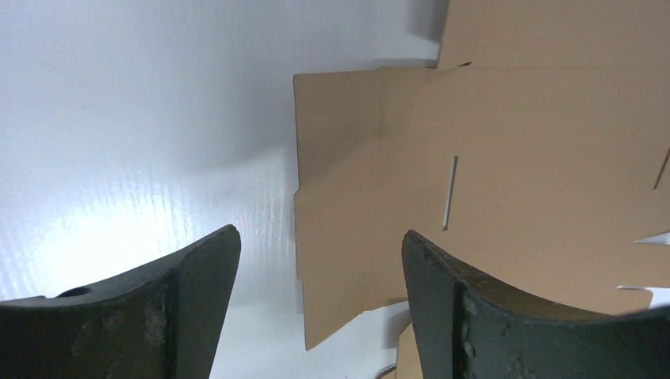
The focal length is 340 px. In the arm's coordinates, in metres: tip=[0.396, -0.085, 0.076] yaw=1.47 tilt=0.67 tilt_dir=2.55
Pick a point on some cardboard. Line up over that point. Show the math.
Cardboard: at (547, 116)
Going straight down, the gripper lands at: (286, 188)
Gap right in the image ≈ 0.204 m
Gap up in the image ≈ 0.040 m
Image right, in the arm's axes = (cos(yaw), sin(yaw)) = (cos(1.47), sin(1.47)) = (0.101, 0.995)
Image up, in the arm's axes = (-sin(yaw), cos(yaw)) = (-0.995, 0.101)
Move = gap right * image right + gap up * image up = 0.204 * (0.101, 0.995) + 0.040 * (-0.995, 0.101) = (-0.019, 0.207) m
Target = tip + move = (0.396, -0.085) + (-0.019, 0.207) = (0.377, 0.122) m
Length of the move = sqrt((-0.019)^2 + 0.207^2) = 0.208 m
Already lined up (within 0.02 m)? 0.208 >= 0.02, so no
